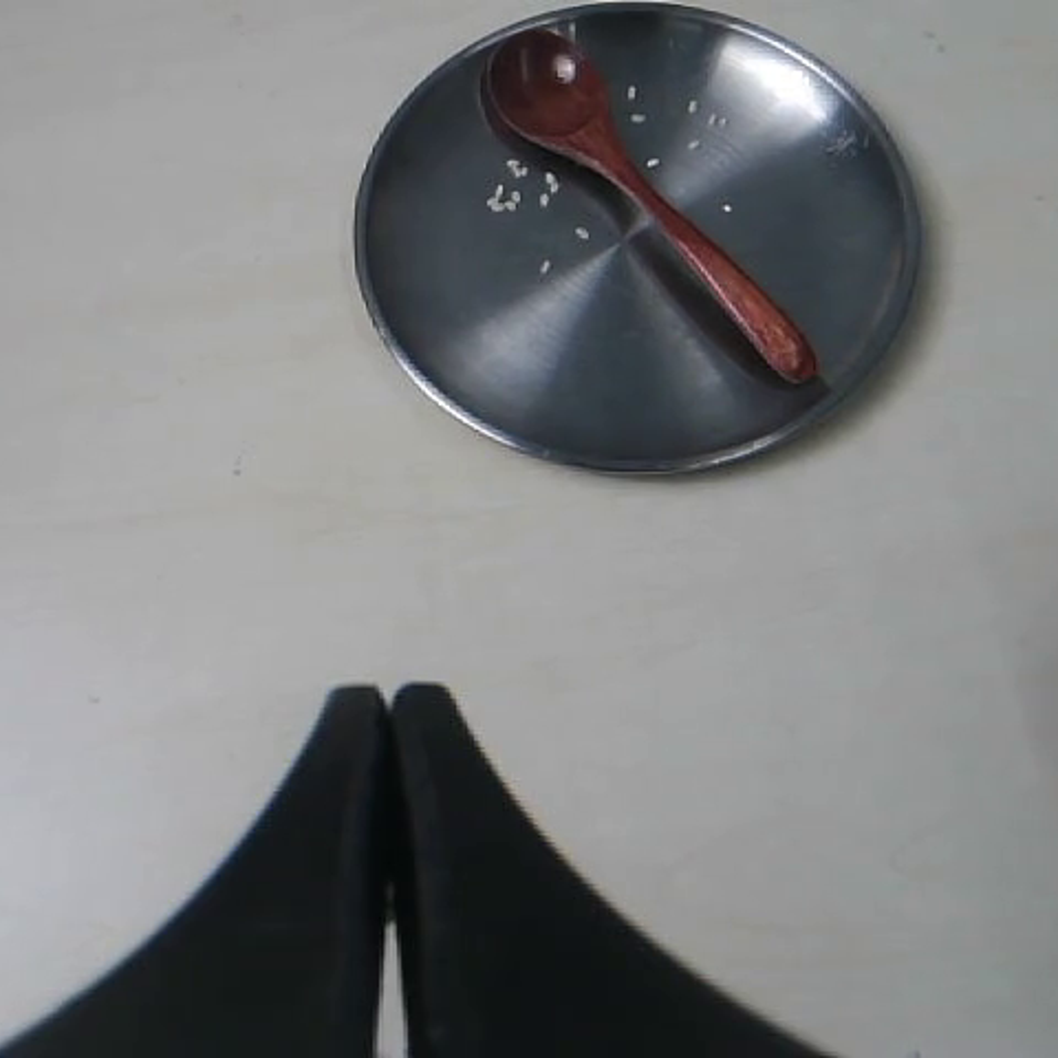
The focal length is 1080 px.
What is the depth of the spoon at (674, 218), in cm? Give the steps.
Actual size ≈ 17.5 cm
Edges: (501, 45), (814, 358)
Size in pixels = √((814 − 501)² + (358 − 45)²) = 443 px
Distance from the camera = focal length × actual size / size in pixels = 1080 × 17.5 / 443 = 42.7 cm
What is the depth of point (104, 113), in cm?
45.4
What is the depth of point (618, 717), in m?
0.348
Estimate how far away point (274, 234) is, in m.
0.427
